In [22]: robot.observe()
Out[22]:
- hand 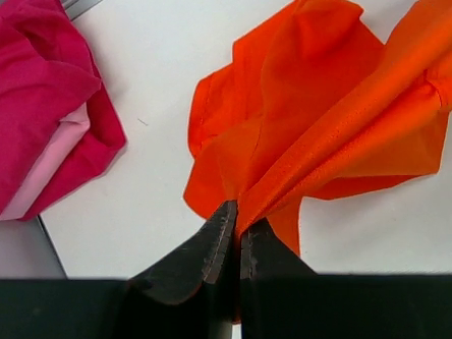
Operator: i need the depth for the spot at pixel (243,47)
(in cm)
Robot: ~47.1 cm
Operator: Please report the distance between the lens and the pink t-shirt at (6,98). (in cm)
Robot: ~46.0 cm
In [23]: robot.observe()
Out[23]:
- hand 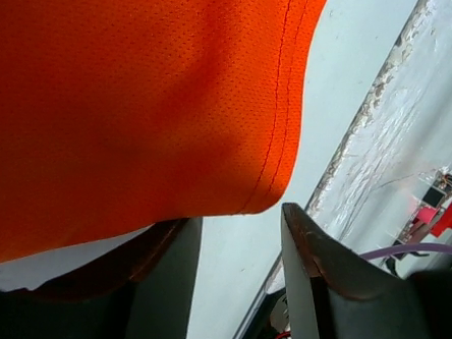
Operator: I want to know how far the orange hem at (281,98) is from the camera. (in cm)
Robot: ~12.2 cm
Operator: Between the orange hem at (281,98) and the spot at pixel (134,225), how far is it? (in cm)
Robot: ~5.8 cm
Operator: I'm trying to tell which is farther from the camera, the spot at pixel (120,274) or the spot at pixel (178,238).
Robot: the spot at pixel (178,238)
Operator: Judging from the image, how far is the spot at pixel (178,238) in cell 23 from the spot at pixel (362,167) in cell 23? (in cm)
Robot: ~22.0 cm
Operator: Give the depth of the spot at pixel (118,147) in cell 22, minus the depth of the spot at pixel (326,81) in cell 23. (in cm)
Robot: 34.7 cm
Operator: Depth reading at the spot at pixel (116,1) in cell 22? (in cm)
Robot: ~56.4 cm
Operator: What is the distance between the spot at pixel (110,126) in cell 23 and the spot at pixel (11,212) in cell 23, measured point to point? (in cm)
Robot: ~2.8 cm
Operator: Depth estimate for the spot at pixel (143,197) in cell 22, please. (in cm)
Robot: ~52.8 cm
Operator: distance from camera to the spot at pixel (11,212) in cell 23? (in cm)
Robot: ~9.1 cm
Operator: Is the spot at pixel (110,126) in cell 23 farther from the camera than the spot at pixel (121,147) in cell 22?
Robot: no
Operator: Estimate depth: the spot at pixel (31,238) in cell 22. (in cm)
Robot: ~56.9 cm
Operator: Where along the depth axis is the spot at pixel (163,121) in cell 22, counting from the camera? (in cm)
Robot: ~52.9 cm
